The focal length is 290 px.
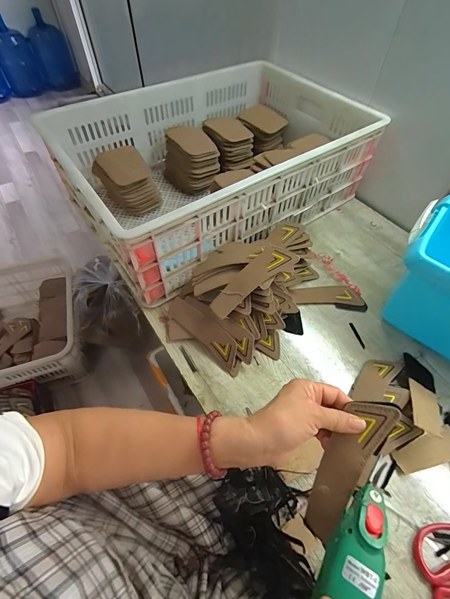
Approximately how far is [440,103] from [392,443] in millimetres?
765

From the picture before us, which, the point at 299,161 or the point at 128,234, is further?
the point at 299,161

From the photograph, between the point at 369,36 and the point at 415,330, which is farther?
the point at 369,36

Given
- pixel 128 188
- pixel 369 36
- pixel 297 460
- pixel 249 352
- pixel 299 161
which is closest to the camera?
pixel 297 460

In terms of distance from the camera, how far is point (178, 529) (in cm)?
38.3

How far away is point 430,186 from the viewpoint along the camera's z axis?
812 millimetres

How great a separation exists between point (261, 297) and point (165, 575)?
1.189 ft

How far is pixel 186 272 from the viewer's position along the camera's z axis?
0.596 m

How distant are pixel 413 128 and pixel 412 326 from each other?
0.541m

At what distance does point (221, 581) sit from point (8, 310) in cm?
130.1

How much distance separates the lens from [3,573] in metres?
0.166

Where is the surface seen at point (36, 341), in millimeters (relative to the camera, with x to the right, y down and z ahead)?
(-660, 147, 1028)

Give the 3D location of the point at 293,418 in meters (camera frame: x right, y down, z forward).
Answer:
(0.064, 0.113, 0.277)

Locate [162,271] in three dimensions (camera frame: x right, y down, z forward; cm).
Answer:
(-10.7, -4.8, 50.2)

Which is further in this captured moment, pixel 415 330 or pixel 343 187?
pixel 343 187

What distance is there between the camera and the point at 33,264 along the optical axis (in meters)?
1.129

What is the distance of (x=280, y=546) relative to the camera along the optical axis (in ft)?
1.142

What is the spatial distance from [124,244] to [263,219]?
29.2 centimetres

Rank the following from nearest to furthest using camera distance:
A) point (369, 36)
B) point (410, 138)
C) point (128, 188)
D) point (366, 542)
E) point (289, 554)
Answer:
1. point (366, 542)
2. point (289, 554)
3. point (128, 188)
4. point (410, 138)
5. point (369, 36)

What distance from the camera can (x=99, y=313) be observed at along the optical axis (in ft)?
2.985

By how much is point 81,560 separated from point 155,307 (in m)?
0.381

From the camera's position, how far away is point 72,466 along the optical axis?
0.928 ft

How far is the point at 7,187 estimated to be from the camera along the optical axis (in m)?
2.048
